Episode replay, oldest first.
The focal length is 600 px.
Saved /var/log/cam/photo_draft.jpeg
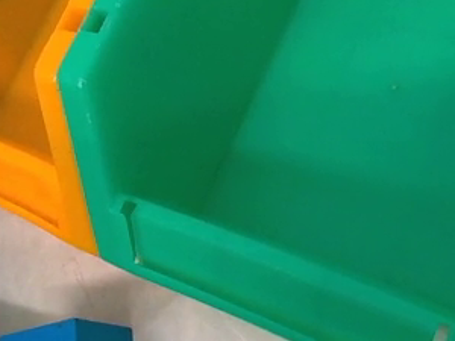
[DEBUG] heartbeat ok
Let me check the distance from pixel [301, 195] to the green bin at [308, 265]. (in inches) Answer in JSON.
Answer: {"result_in": 2}
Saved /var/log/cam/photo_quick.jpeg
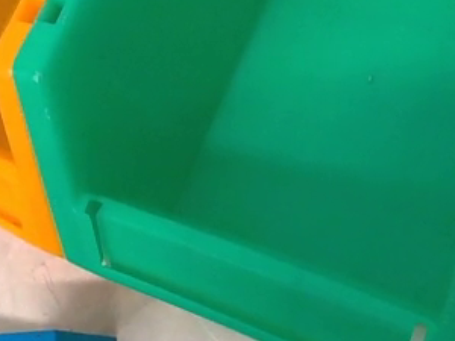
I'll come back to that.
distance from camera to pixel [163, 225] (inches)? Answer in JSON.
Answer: {"result_in": 6}
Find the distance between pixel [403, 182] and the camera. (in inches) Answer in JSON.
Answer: {"result_in": 7}
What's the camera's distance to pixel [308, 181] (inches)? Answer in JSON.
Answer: {"result_in": 8}
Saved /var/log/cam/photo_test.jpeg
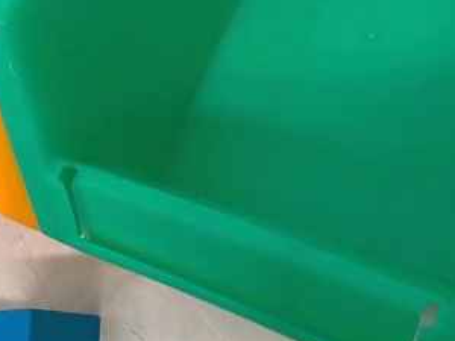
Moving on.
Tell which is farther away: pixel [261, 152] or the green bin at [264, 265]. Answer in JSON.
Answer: {"result": "pixel [261, 152]"}
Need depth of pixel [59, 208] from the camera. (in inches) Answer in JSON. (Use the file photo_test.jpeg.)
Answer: {"result_in": 6}
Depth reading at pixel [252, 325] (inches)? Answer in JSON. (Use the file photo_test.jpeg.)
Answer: {"result_in": 7}
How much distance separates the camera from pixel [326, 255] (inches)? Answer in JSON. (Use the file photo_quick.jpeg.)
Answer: {"result_in": 7}
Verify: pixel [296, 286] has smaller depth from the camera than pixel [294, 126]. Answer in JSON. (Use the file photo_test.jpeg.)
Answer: {"result": true}
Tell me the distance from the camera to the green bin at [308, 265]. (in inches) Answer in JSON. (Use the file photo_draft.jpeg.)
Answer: {"result_in": 6}
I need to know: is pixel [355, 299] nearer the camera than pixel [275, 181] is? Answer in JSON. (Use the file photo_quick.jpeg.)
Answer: {"result": true}
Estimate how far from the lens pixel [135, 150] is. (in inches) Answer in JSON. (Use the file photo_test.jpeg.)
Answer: {"result_in": 7}
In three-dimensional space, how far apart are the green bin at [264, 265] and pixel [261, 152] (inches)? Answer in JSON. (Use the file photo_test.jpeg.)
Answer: {"result_in": 2}
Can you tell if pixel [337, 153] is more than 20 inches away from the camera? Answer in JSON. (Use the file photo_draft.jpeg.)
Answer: {"result": false}
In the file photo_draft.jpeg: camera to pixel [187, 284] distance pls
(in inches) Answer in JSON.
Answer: {"result_in": 7}
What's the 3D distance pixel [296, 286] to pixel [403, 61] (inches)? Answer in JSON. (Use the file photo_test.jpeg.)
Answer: {"result_in": 3}
